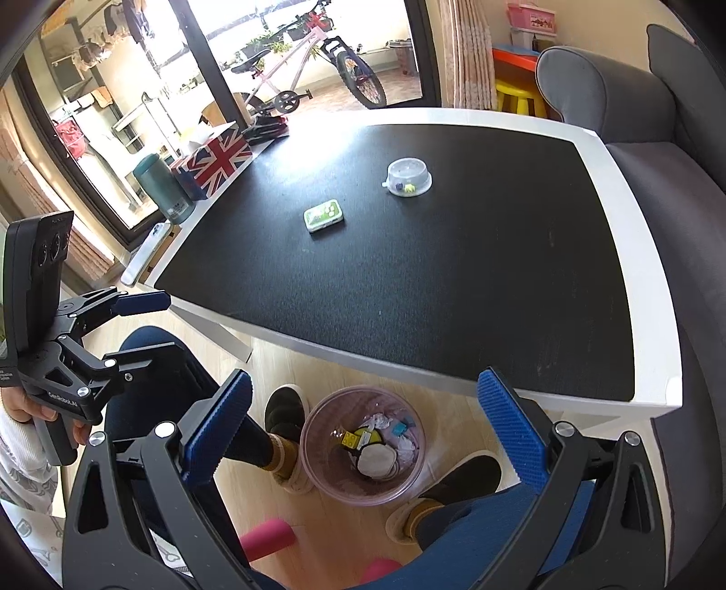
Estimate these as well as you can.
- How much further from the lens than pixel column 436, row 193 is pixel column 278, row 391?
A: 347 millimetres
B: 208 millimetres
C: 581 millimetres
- A: 347 millimetres
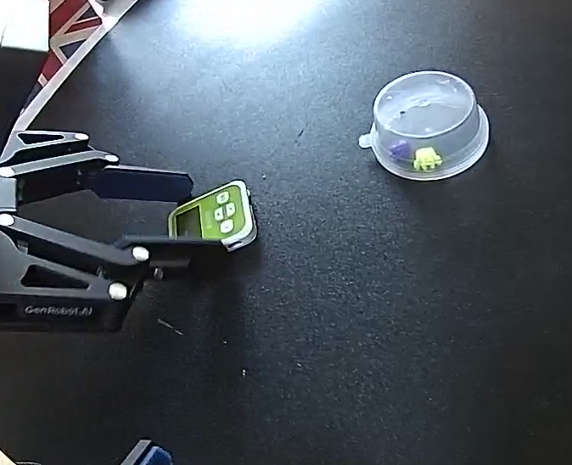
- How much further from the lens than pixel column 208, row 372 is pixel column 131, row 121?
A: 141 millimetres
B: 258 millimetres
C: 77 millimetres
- A: 141 millimetres
